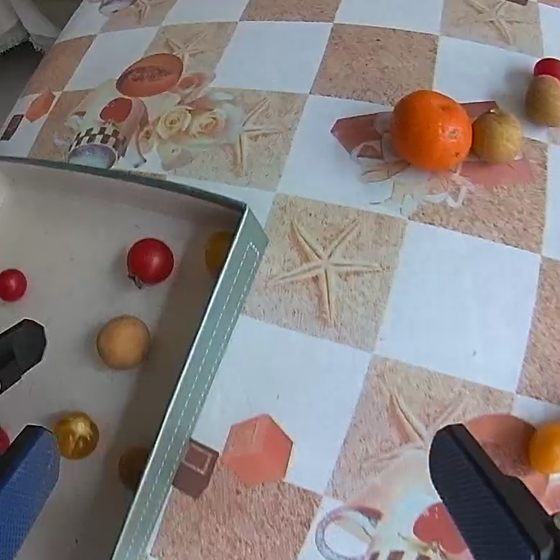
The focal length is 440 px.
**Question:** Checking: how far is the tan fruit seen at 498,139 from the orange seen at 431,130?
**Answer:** 0.034 meters

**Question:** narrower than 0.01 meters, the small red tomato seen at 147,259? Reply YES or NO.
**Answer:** NO

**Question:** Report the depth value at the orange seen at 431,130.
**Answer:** 0.165 meters

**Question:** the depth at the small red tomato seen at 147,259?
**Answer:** 0.202 meters

